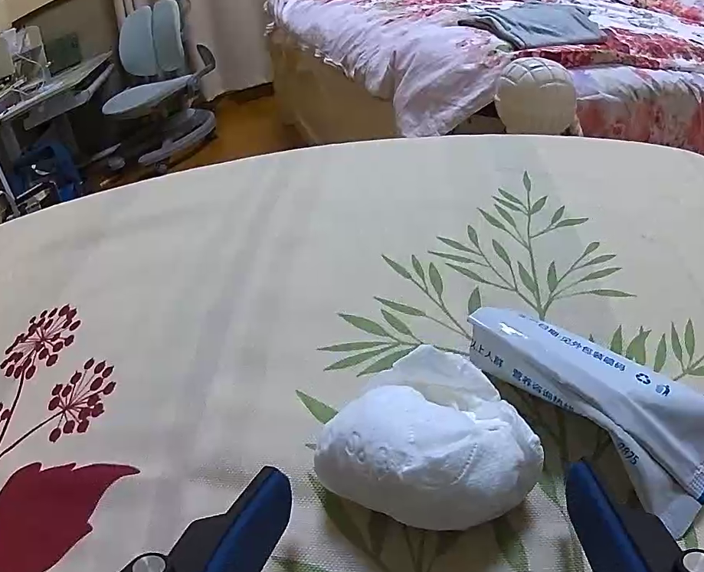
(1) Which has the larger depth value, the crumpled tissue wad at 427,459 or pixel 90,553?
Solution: Pixel 90,553.
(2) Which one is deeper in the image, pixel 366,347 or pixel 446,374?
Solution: Pixel 366,347.
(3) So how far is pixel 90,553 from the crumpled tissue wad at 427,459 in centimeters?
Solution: 12.1cm.
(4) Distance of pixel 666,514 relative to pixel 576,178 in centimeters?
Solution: 20.8cm.
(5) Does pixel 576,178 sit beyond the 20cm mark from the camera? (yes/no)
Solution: Yes.
